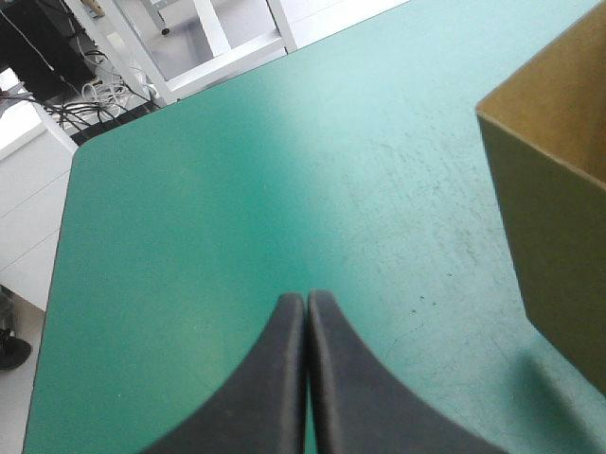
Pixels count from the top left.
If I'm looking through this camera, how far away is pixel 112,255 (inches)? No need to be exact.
around 20 inches
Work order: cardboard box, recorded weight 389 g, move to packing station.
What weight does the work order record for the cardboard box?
389 g
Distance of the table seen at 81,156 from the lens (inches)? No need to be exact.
around 26 inches
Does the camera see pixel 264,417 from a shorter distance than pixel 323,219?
yes
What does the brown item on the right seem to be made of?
It seems to be made of cardboard.
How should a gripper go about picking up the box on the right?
Pinch one of its thin upright walls gently from above, so the wall doesn't get crushed.
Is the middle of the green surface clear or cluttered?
The middle of the green surface is clear, with nothing lying on it.
